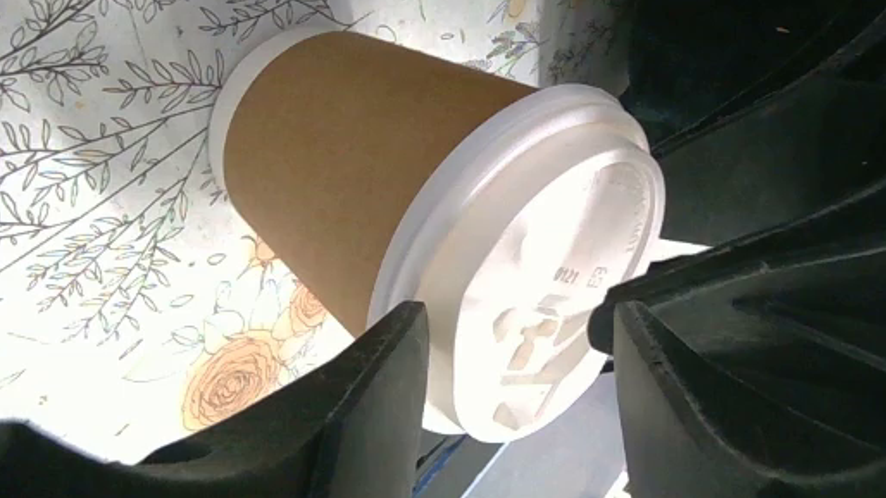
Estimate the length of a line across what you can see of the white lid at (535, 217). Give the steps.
True size ≈ 8.7 cm
Edge pixels: (439, 432), (593, 89)
Size in pixels = √((593 - 439)² + (432 - 89)²) = 376 px
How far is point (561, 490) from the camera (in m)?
0.680
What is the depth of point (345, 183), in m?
0.172
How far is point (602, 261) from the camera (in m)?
0.180
